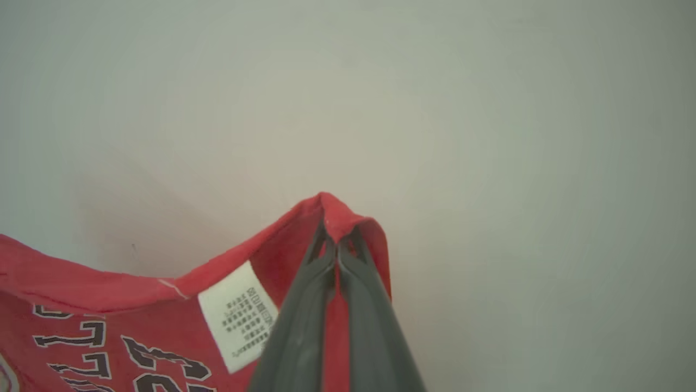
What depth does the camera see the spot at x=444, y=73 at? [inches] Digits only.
8.8
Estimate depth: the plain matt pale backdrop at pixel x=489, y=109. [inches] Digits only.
8.8
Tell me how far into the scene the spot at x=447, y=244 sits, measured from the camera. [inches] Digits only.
10.2
